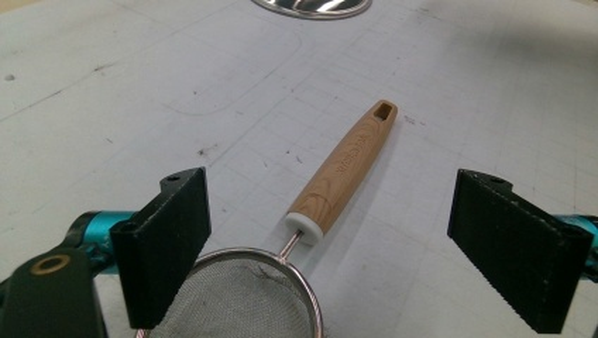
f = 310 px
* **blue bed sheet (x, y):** Not in the image.
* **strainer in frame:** Y.
